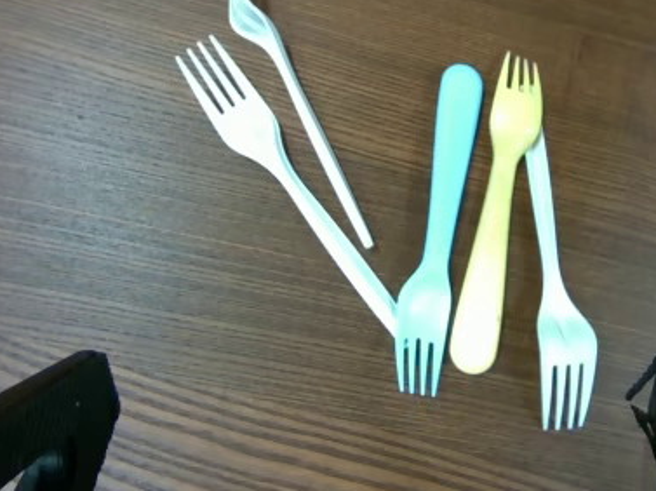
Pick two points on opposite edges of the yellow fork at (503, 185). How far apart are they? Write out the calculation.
Physical size ≈ 15.8 cm
Opposite edges: (470, 373), (526, 61)
Size in the image = sqrt((526 - 470)^2 + (373 - 61)^2) = 317 px
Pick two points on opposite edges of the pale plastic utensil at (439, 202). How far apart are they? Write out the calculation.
Physical size ≈ 15.8 cm
Opposite edges: (411, 393), (460, 66)
Size in the image = sqrt((460 - 411)^2 + (393 - 66)^2) = 331 px
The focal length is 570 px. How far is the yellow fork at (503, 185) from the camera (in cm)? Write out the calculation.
Distance = focal length * physical size / size in the image = 570 * 15.8 / 317 = 28.4 cm
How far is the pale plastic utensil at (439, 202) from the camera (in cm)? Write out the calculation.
Distance = focal length * physical size / size in the image = 570 * 15.8 / 331 = 27.2 cm
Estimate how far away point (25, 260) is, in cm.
25.0
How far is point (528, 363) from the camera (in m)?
0.263
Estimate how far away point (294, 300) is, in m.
0.258
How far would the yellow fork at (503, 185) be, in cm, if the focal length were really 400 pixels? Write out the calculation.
Distance = focal length * physical size / size in the image = 400 * 15.8 / 317 = 19.9 cm
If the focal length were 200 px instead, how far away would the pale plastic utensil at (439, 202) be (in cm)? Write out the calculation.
Distance = focal length * physical size / size in the image = 200 * 15.8 / 331 = 9.5 cm
